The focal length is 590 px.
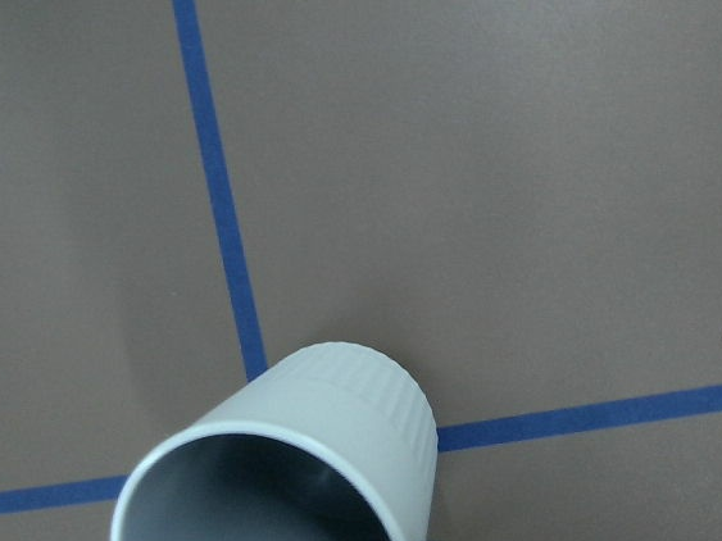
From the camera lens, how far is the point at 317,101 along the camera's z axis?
248 millimetres

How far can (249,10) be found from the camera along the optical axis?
0.251m

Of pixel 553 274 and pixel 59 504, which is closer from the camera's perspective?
pixel 553 274

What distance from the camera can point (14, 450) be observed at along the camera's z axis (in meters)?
0.266

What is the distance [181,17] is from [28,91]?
0.079 metres

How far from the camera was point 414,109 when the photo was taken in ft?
0.796

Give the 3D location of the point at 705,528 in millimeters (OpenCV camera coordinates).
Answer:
(131, 99, 230)

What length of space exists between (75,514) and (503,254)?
21.8cm

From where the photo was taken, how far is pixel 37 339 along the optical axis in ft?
0.867

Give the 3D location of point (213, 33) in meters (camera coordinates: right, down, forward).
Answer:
(-0.064, -0.102, 0.253)

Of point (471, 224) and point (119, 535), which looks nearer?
point (119, 535)

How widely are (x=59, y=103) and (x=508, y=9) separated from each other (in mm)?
199

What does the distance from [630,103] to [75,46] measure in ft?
0.781

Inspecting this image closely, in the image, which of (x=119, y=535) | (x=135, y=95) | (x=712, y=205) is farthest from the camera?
(x=135, y=95)

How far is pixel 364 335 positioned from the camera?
24.6 cm

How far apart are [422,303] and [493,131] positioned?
75 mm

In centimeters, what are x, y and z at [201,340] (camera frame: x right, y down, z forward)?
(-6.8, 3.0, 25.5)

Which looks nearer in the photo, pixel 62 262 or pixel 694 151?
pixel 694 151

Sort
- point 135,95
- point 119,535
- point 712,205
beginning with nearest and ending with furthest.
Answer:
1. point 119,535
2. point 712,205
3. point 135,95

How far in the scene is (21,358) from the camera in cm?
26.5

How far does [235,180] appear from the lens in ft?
0.828

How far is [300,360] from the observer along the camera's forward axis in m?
0.220

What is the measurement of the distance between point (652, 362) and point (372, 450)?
12.8cm
